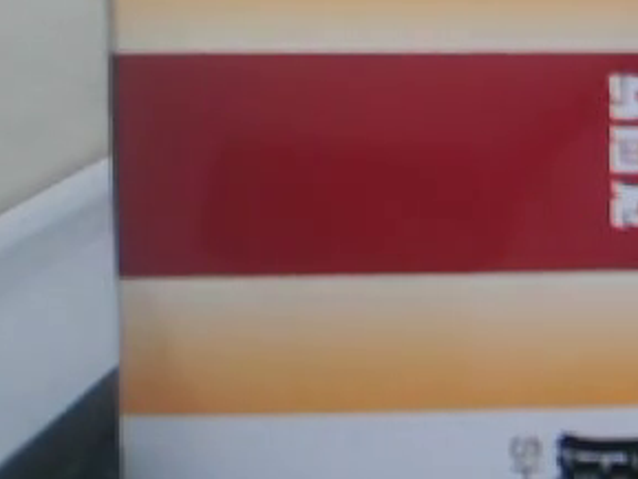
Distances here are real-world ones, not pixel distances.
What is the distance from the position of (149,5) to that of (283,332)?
0.03 m

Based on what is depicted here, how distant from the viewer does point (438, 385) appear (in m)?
0.10

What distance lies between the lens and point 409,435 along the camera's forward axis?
0.323 feet

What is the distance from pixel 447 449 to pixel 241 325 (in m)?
0.02

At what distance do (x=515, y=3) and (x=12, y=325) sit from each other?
185 mm

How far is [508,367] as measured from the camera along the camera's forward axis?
98 millimetres

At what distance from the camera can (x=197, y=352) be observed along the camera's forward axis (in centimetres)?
9.9

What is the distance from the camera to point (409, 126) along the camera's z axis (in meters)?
0.10

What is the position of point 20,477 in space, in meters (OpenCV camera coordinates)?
(-0.024, 0.019, 0.093)

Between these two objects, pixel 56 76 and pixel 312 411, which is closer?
pixel 312 411

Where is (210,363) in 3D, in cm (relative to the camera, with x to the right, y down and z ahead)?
(-0.9, 1.1, 9.9)

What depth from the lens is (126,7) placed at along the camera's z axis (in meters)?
0.10

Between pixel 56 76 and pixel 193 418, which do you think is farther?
pixel 56 76

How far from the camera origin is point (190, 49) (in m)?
0.10

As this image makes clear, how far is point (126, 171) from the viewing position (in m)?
0.10

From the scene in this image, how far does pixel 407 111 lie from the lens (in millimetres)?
97

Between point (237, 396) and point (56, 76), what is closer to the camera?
point (237, 396)

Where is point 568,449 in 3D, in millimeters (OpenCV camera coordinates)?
(22, 19, 98)

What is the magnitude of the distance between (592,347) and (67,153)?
17.8 cm

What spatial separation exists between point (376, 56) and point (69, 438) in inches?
1.68
